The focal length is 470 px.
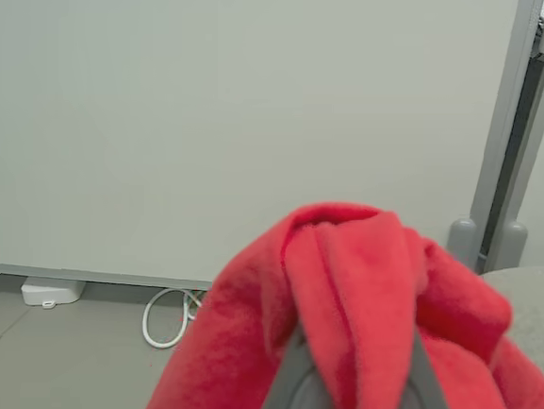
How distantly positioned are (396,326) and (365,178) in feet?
2.04

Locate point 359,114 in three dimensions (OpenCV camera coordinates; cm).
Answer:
(12.0, -12.3, 63.8)

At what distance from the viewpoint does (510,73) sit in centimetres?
57.1

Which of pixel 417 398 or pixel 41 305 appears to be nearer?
pixel 417 398

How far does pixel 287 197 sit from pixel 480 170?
0.955 feet

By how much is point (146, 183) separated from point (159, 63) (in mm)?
184

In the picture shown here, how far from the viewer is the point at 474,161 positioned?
2.073 ft

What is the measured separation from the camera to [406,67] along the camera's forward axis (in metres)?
0.60

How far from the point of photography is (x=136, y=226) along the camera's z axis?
2.612 ft

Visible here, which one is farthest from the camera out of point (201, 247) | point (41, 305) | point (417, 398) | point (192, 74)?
point (41, 305)

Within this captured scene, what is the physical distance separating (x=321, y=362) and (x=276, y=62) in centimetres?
60.0

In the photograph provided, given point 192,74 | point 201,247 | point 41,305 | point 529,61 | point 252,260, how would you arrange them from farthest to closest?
point 41,305 > point 201,247 > point 192,74 > point 529,61 > point 252,260

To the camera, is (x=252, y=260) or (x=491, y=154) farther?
(x=491, y=154)

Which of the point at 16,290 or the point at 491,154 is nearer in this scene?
the point at 491,154

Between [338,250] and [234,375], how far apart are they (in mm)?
39

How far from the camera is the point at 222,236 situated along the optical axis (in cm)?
77.4

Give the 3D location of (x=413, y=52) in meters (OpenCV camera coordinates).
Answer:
(0.180, -0.195, 0.587)

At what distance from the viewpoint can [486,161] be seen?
628mm

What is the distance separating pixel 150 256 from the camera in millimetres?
821

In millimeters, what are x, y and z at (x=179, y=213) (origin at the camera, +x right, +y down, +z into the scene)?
(-143, 15, 769)

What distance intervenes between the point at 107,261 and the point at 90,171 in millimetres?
166

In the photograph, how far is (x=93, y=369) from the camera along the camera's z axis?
2.482ft

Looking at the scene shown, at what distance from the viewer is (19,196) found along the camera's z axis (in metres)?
0.81
